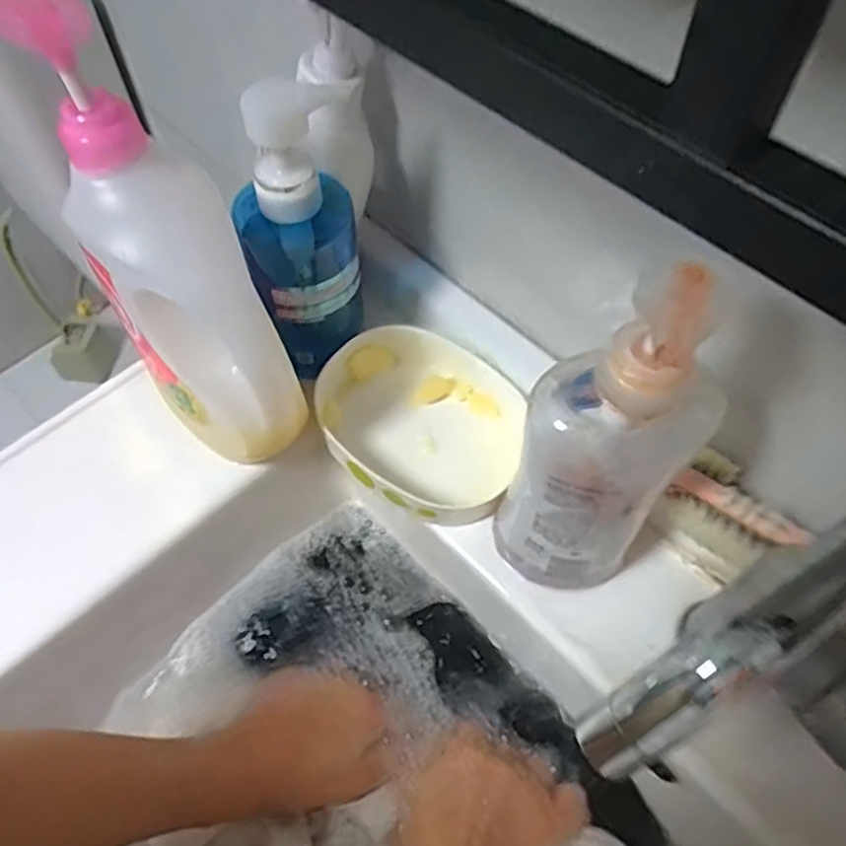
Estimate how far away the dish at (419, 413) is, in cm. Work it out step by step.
Opposite edges: (322, 368), (515, 474)
Real span ~ 14.2 cm
Span in pixels = sqrt((515 - 322)**2 + (474 - 368)**2) = 220 px
Focal length ~ 710 px
Distance from the camera = focal length * real span / span in pixels = 710 * 14.2 / 220 = 45.8 cm
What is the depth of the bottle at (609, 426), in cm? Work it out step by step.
Opposite edges: (712, 275), (507, 563)
Real span ~ 16.5 cm
Span in pixels = sqrt((712 - 507)**2 + (563 - 275)**2) = 354 px
Distance from the camera = focal length * real span / span in pixels = 710 * 16.5 / 354 = 33.1 cm
